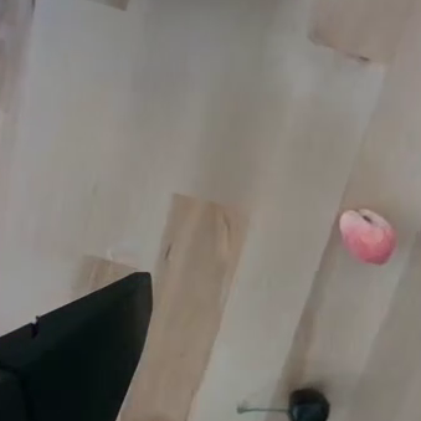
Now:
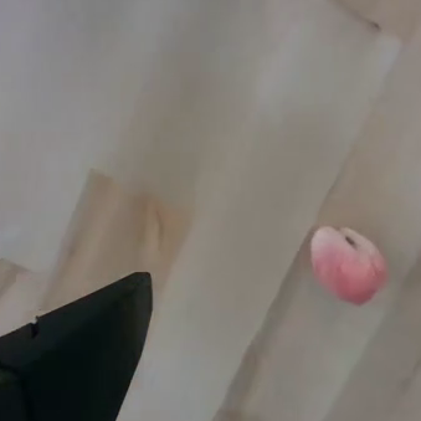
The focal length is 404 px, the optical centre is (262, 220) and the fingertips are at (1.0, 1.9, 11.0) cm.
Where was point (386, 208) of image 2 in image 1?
[392, 189]
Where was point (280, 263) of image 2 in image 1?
[318, 242]
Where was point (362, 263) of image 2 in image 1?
[376, 234]
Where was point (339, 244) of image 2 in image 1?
[359, 222]
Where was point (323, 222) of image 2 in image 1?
[345, 207]
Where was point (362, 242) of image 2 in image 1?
[375, 218]
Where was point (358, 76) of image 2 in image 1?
[356, 96]
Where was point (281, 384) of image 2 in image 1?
[332, 333]
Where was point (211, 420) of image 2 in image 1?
[282, 367]
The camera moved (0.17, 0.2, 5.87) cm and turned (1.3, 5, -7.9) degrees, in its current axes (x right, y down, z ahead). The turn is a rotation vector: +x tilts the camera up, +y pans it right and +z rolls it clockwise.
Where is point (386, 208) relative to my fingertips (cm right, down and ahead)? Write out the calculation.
In image 1: (392, 189)
Lens distortion: small
Corrected for the turn = (392, 189) rotated by (-1.3, -5, 7.9) degrees = (356, 214)
Parallax in x = 356 - 386 = -30 px
Pixels from centre = 356 - 262 = 94 px
Depth = (focal length * move right - pixels from centre * move ahead) / parallax = (404 * 0.17 - 94 * 5.87) / (-30) = (68.68 - 551.78) / (-30) = -483.1 / (-30) = 16.1 cm
Right of the camera = (x - centre x) * depth / focal length = (386 - 262) * 16.1 / 404 = 4.9 cm
Down from the camera = (y - centre y) * depth / focal length = (208 - 220) * 16.1 / 404 = -0.5 cm
Offset = (right, down, depth) - fingertips = (4.9, -0.5, 16.1) - (1.0, 1.9, 11.0) = (3.9, -2.4, 5.1) cm
Between the fingers? no
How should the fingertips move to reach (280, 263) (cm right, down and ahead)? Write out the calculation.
In image 1: (318, 242)
Lens distortion: small
Corrected for the turn = (318, 242) rotated by (-1.3, -5, 7.9) degrees = (278, 256)
Parallax in y = 256 - 263 = -7 px, too small to triangulate
Depth by eye ~ 17.0 cm
Right of the camera = (x - centre x) * depth / focal length = (280 - 262) * 17.0 / 404 = 0.8 cm
Down from the camera = (y - centre y) * depth / focal length = (263 - 220) * 17.0 / 404 = 1.8 cm
Offset = (right, down, depth) - fingertips = (0.8, 1.8, 17.0) - (1.0, 1.9, 11.0) = (-0.2, -0.1, 6.0) cm
Between the fingers? no
